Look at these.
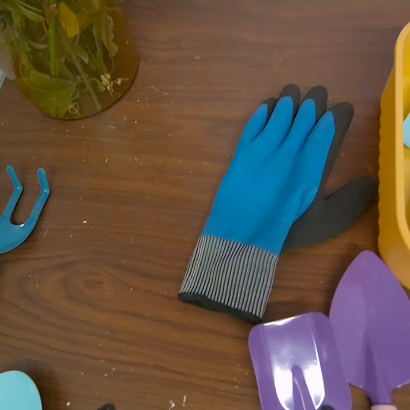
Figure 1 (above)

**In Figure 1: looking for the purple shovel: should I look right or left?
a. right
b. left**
a

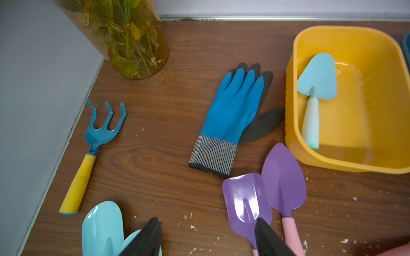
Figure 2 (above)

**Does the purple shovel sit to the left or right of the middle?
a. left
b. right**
b

